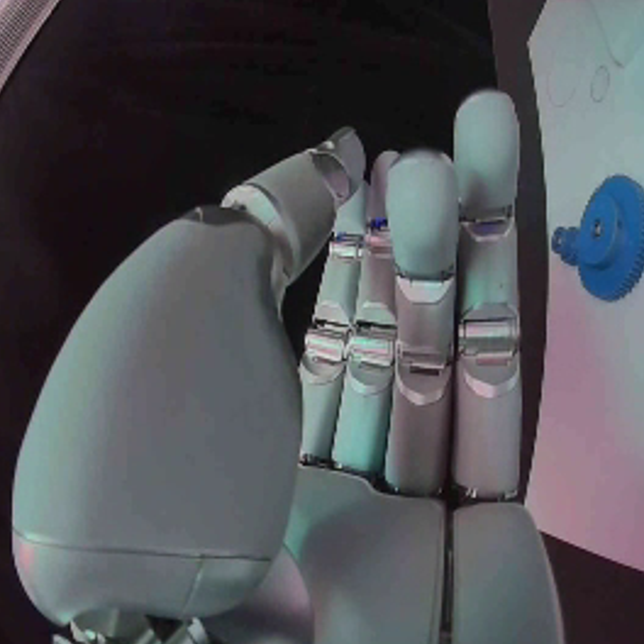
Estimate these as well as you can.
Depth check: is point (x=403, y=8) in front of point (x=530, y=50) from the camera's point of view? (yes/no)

No

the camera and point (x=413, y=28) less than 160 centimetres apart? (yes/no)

Yes

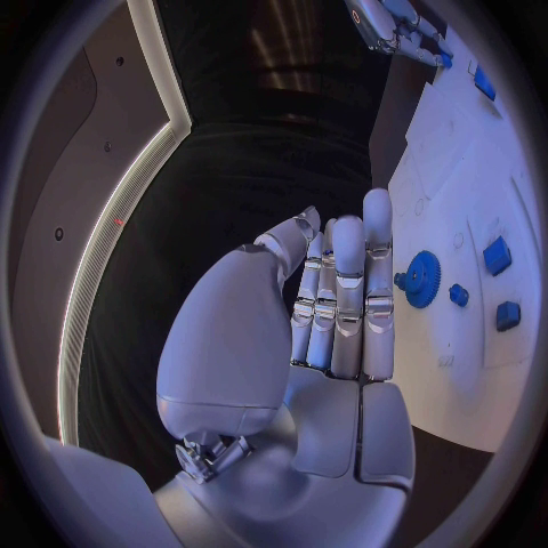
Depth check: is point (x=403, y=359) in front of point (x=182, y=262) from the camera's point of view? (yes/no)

Yes

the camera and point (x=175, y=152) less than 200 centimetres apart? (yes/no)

Yes

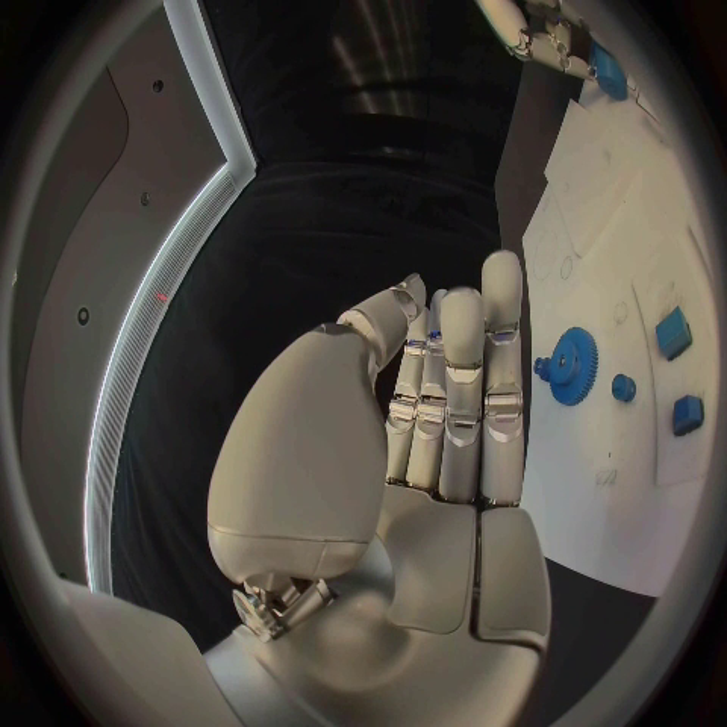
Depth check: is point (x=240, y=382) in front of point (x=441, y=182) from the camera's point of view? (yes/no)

Yes

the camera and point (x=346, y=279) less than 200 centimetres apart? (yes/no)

Yes

